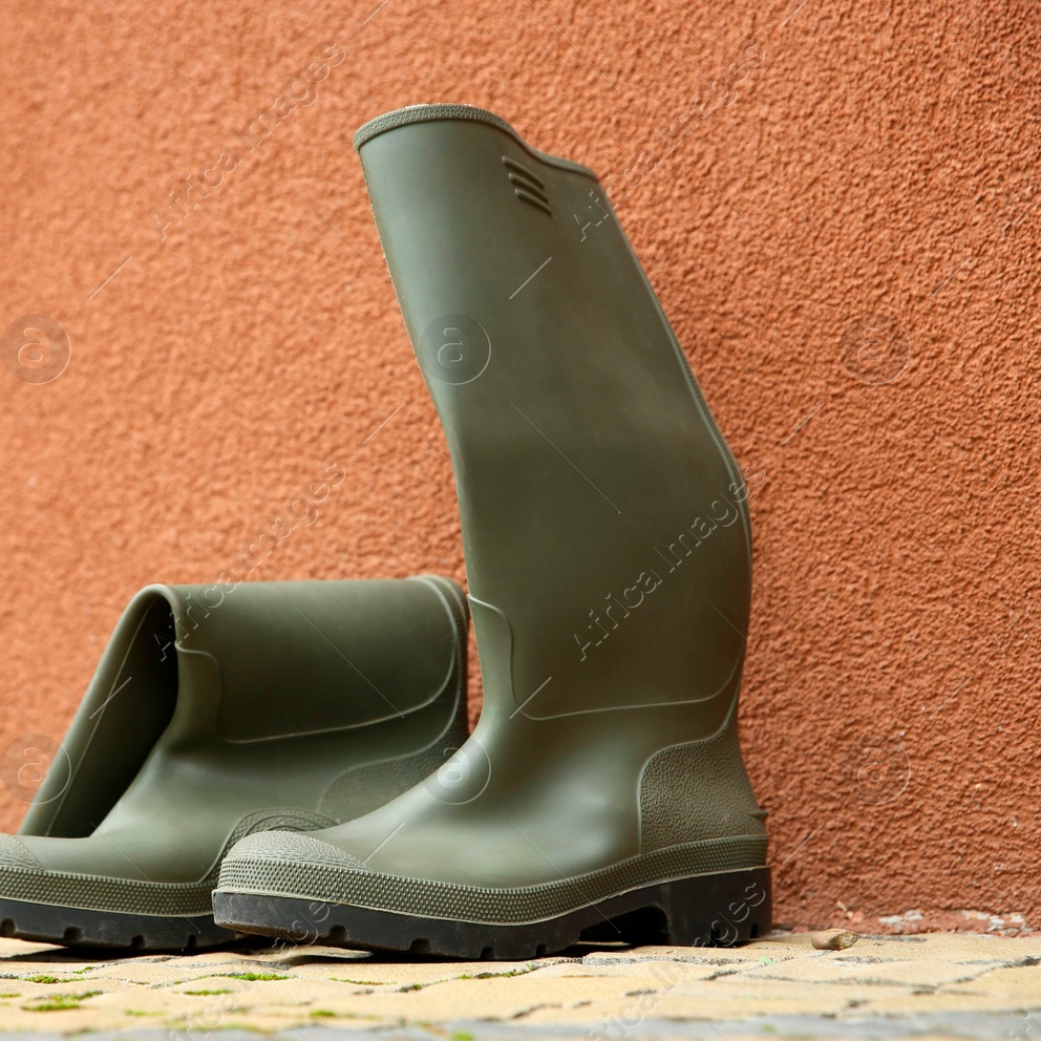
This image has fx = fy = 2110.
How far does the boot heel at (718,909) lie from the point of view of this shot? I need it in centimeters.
102.0 cm from the camera.
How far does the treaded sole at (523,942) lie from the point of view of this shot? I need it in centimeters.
95.9 cm from the camera.
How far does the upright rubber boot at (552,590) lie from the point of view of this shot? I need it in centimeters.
101.6 cm from the camera.
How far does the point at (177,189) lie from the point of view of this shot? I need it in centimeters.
138.1 cm from the camera.
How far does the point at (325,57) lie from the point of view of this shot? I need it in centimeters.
133.0 cm from the camera.
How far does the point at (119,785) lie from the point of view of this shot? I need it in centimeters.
114.0 cm from the camera.
